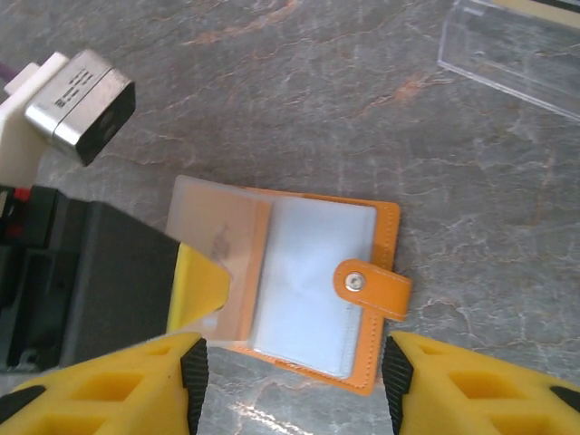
Estimate the distance from the camera to the orange card holder at (x=313, y=272). -> 20.1 centimeters
the depth at the spot at (x=26, y=387)? -> 6.4 centimeters
checking depth order, the spot at (x=101, y=94) or the spot at (x=241, y=101) nearer the camera? -> the spot at (x=101, y=94)
please estimate depth for the spot at (x=478, y=89) -> 19.8 centimeters
How far away does the spot at (x=348, y=355) sit from the point where this was shot? -> 18.9 centimeters
Quick one: depth of the spot at (x=92, y=180)? -> 29.8 centimeters
Along the viewing direction, how far away is the spot at (x=211, y=345)? -> 22.9 centimeters
dist the orange card holder at (x=313, y=272) to the spot at (x=26, y=387)? -> 15.0 centimeters
